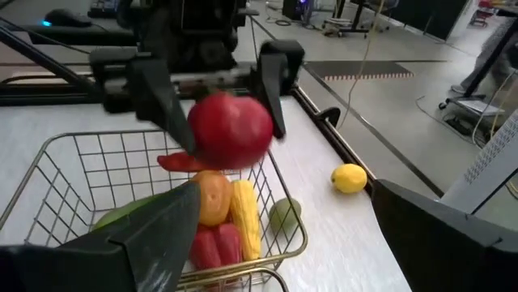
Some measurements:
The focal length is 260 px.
**Give me the range from the camera to the lone lemon. Answer in inches. Format: JSON**
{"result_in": 18.4}

**will need to grip the lone lemon, how wide is it
Answer in inches. Format: JSON**
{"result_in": 2.5}

